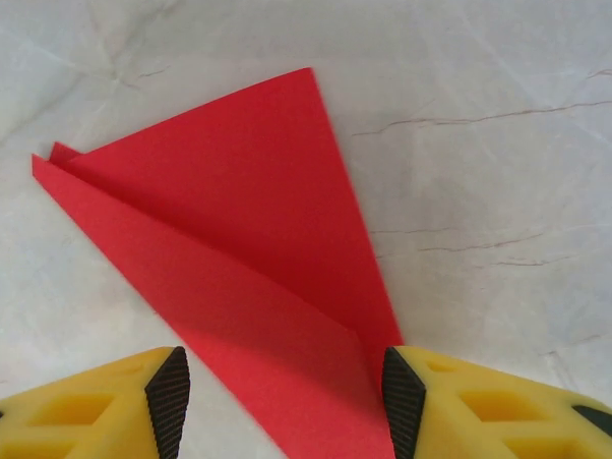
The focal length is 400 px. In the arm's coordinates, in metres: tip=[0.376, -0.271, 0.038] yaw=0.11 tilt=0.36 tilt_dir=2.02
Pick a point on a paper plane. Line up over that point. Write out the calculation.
Paper plane: pixel (256, 245)
Going straight down, the gripper lands at: (291, 337)
Offset right in the picture ~ -0.009 m
Offset up in the picture ~ 0.025 m
Picture right, in the arm's axes = (cos(yaw), sin(yaw)) = (cos(0.11), sin(0.11)) = (0.994, 0.110)
Picture up, in the arm's axes = (-sin(yaw), cos(yaw)) = (-0.110, 0.994)
Move = offset right * picture right + offset up * picture up = -0.009 * (0.994, 0.110) + 0.025 * (-0.110, 0.994) = (-0.012, 0.024) m
New position = tip + move = (0.376, -0.271) + (-0.012, 0.024) = (0.364, -0.247) m
Distance to move = sqrt((-0.012)**2 + 0.024**2) = 0.027 m
Lined up already (within 0.02 m)? 0.027 >= 0.02, so no
